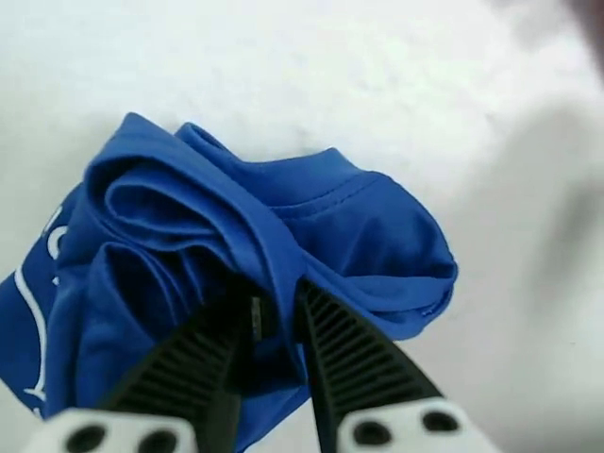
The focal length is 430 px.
### In this picture, how far from the camera is point (432, 251)?
[A] 11 inches
[B] 19 inches
[C] 34 inches
[D] 6 inches
[D] 6 inches

### Now find how far point (534, 68) is from point (343, 58).
[A] 12 inches
[B] 3 inches
[C] 6 inches
[D] 25 inches
[B] 3 inches

### Work out how far point (534, 68) is from the camera's viewpoint.
[A] 19 inches
[B] 11 inches
[C] 6 inches
[C] 6 inches

